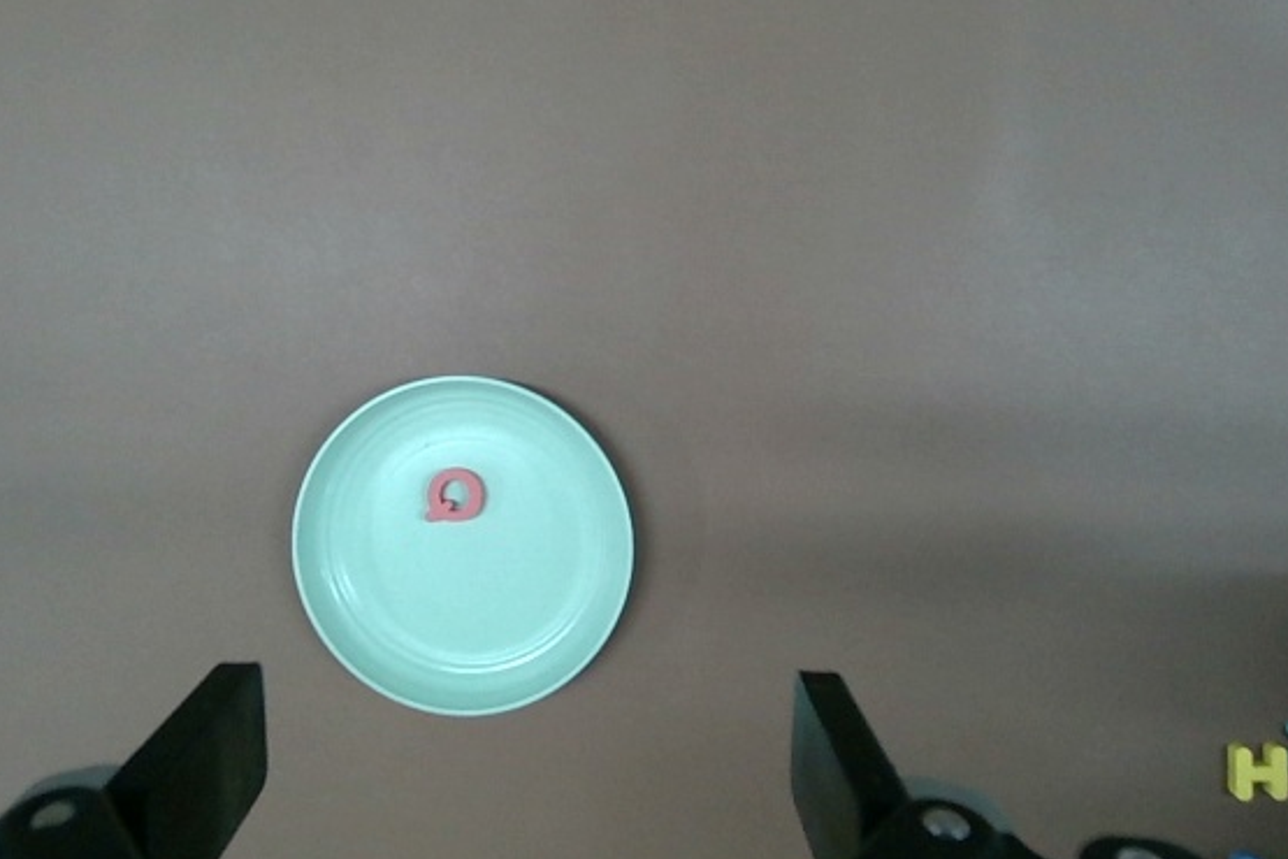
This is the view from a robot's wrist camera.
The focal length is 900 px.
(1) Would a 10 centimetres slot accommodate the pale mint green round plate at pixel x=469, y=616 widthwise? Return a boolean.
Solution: False
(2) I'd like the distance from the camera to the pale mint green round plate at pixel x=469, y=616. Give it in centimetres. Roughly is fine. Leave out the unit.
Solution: 54
